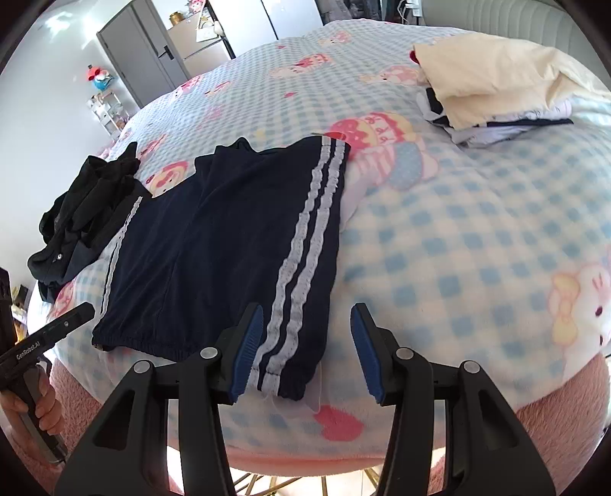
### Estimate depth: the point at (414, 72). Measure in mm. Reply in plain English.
From the viewpoint of this photo, the point at (414, 72) is 367 millimetres away.

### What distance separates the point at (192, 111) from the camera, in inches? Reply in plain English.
The camera sees the point at (192, 111) at a depth of 25.0 inches.

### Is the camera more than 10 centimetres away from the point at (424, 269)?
Yep

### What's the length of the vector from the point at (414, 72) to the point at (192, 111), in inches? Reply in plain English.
The distance of the point at (414, 72) from the point at (192, 111) is about 27.0 inches.

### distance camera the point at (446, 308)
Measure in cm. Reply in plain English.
The camera is separated from the point at (446, 308) by 12.3 centimetres.

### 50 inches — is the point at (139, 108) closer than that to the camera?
Nope

